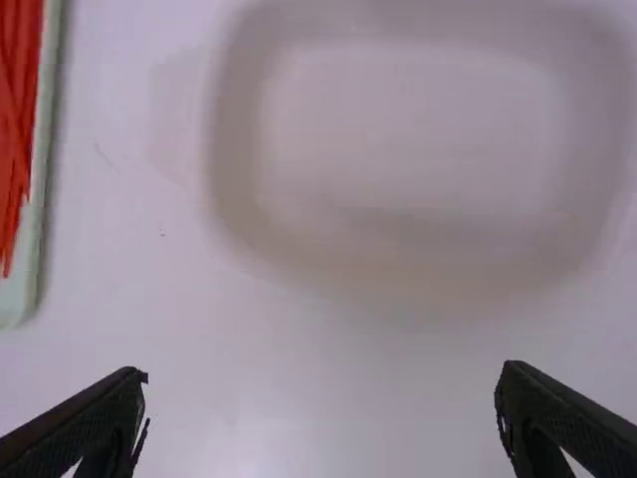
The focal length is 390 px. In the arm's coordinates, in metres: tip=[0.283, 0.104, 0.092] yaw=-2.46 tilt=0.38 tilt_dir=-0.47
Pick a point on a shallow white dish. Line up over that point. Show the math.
Shallow white dish: pixel (414, 150)
Going straight down, the gripper lands at: (360, 282)
Gap right in the picture ≈ 0.030 m
Gap up in the picture ≈ 0.071 m
Picture right, in the arm's axes = (cos(yaw), sin(yaw)) = (cos(-2.46), sin(-2.46)) = (-0.777, -0.630)
Picture up, in the arm's axes = (-sin(yaw), cos(yaw)) = (0.630, -0.777)
Move = gap right × picture right + gap up × picture up = 0.030 × (-0.777, -0.630) + 0.071 × (0.630, -0.777) = (0.021, -0.074) m
Target = tip + move = (0.283, 0.104) + (0.021, -0.074) = (0.304, 0.030) m
Length of the move = √(0.021² + (-0.074)²) = 0.077 m
Already lined up (within 0.02 m)? 0.077 ≥ 0.02, so no
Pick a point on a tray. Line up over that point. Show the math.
Tray: pixel (31, 248)
Going straight down, the gripper lands at: (360, 282)
Gap right in the picture ≈ -0.209 m
Gap up in the picture ≈ 0.019 m
Picture right, in the arm's axes = (cos(yaw), sin(yaw)) = (cos(-2.46), sin(-2.46)) = (-0.777, -0.630)
Picture up, in the arm's axes = (-sin(yaw), cos(yaw)) = (0.630, -0.777)
Move = gap right × picture right + gap up × picture up = -0.209 × (-0.777, -0.630) + 0.019 × (0.630, -0.777) = (0.174, 0.117) m
Target = tip + move = (0.283, 0.104) + (0.174, 0.117) = (0.457, 0.221) m
Length of the move = √(0.174² + 0.117²) = 0.210 m
Already lined up (within 0.02 m)? 0.210 ≥ 0.02, so no
